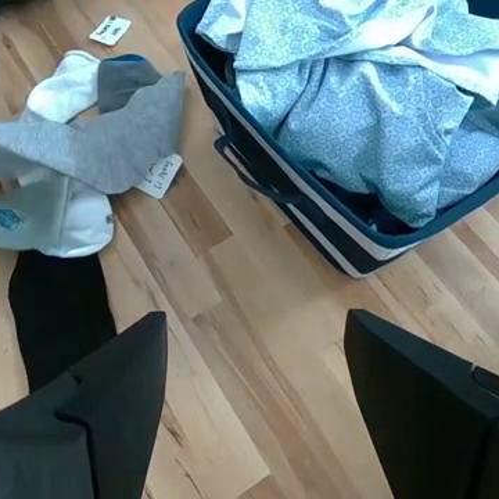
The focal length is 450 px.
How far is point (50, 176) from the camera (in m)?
0.452
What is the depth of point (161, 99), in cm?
48.9
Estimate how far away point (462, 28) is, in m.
0.351
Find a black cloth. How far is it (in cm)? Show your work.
Location: (65, 326)
Edge pixels: (15, 324), (107, 303)
Span in the image = √((107 - 15)² + (324 - 303)²) = 94 px
Actual span ≈ 8.7 cm
Distance from the camera = focal length · actual span / span in the image = 450 · 8.7 / 94 = 41.6 cm
